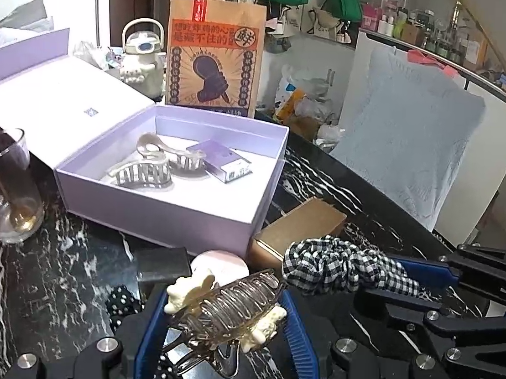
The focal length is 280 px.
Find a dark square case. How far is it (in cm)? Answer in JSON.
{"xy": [164, 264], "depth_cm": 21.4}
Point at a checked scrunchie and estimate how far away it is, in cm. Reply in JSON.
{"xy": [335, 268], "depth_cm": 13.2}
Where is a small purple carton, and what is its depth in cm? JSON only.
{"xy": [225, 166], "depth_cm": 36.0}
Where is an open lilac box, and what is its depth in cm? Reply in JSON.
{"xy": [175, 211], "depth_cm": 24.1}
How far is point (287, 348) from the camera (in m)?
0.202
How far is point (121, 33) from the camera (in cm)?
302.1
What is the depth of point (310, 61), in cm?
208.0
